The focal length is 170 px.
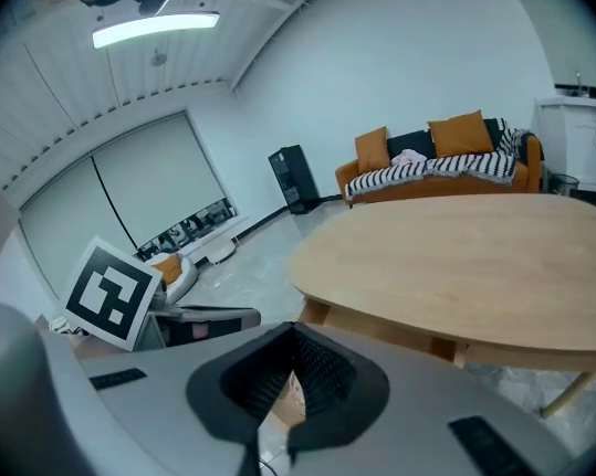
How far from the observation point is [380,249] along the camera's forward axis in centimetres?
38.2

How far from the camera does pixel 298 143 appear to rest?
95.94 inches

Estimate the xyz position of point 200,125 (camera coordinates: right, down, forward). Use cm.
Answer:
(-163.0, -191.8, 227.4)

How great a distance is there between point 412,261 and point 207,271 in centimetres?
241.5

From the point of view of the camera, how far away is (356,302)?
0.279 m

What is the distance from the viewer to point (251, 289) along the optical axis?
1.304 meters

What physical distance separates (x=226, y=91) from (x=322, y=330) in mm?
3891

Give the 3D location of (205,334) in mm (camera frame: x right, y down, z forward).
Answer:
(-89, 93, 135)

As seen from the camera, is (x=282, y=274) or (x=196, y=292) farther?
(x=196, y=292)

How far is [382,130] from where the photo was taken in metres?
1.542

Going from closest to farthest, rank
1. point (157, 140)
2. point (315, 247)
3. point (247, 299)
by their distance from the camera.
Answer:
point (315, 247)
point (247, 299)
point (157, 140)

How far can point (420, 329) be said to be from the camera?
18.8 centimetres

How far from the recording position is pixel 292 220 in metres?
2.615

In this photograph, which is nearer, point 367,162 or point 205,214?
point 367,162

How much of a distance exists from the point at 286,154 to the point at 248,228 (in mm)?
1459

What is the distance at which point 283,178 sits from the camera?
8.297 ft

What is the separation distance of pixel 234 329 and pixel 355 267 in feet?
0.935

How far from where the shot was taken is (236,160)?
2735 millimetres

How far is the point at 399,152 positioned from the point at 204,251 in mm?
2768

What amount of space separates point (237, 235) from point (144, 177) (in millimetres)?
1838

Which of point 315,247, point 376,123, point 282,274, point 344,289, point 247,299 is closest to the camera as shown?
point 344,289

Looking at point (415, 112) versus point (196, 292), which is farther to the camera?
point (196, 292)

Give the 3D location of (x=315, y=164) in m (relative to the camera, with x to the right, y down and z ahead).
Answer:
(0.276, -1.149, 2.463)
